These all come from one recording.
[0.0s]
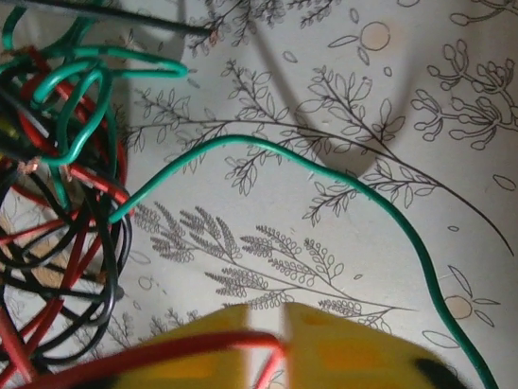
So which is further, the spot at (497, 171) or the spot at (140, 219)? spot at (140, 219)
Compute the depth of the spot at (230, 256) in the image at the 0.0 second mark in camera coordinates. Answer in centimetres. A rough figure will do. 14
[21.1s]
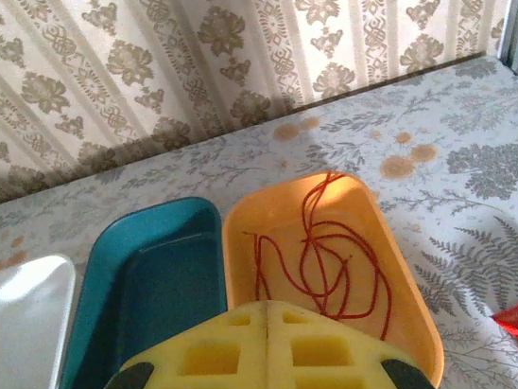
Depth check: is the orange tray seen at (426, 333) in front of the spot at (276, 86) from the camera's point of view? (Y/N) Y.
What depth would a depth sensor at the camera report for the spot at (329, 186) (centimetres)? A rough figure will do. 42
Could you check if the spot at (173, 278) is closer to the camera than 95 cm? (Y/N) Y.
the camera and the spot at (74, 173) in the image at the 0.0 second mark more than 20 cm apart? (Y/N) N.
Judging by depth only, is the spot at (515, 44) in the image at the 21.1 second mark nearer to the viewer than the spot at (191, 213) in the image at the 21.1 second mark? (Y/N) N.
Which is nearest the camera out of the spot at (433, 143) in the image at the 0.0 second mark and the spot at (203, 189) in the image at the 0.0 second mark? spot at (433, 143) in the image at the 0.0 second mark
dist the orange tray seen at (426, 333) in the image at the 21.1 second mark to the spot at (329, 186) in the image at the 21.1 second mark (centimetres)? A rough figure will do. 18
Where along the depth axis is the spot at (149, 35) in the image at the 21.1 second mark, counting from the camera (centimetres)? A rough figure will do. 50
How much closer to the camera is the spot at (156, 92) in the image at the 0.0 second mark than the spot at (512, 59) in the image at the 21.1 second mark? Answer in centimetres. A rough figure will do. 41
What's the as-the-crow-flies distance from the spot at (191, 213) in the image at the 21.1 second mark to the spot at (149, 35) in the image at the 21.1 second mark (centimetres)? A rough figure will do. 25
